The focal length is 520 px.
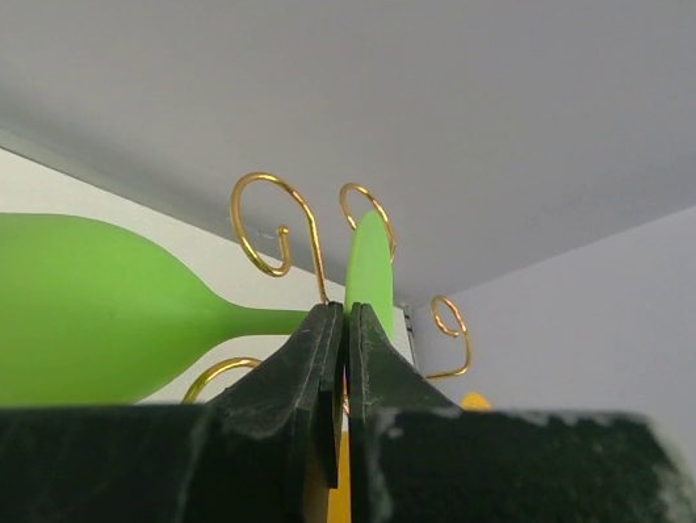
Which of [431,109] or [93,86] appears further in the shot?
[431,109]

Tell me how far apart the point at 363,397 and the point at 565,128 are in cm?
66.2

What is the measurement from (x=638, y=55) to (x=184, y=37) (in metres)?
0.478

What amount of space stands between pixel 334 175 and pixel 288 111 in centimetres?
13.6

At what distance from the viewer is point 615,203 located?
838 mm

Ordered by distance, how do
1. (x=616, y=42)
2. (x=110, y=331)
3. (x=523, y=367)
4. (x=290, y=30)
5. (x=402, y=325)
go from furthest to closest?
(x=402, y=325) > (x=523, y=367) > (x=616, y=42) > (x=290, y=30) > (x=110, y=331)

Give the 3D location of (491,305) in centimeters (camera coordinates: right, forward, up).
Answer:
(30.0, 106.1, -9.1)

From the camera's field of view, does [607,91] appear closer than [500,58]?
No

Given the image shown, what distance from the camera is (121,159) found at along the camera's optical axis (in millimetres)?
600

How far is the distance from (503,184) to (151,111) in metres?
0.486

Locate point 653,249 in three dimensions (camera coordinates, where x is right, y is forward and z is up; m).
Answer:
(0.555, 0.906, 0.022)

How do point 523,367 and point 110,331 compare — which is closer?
point 110,331

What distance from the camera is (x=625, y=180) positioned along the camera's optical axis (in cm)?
78.1

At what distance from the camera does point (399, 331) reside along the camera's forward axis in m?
1.057

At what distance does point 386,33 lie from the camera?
1.591 feet

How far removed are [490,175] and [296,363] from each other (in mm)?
679

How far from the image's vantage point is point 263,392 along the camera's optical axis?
3.24 inches

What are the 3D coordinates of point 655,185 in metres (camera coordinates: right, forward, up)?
(0.499, 0.805, 0.122)

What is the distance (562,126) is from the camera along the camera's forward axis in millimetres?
645

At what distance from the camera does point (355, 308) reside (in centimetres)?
13.3

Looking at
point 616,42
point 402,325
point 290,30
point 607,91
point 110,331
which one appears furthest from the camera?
point 402,325

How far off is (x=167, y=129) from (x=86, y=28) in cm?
13.8

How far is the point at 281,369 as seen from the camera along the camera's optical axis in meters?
0.093
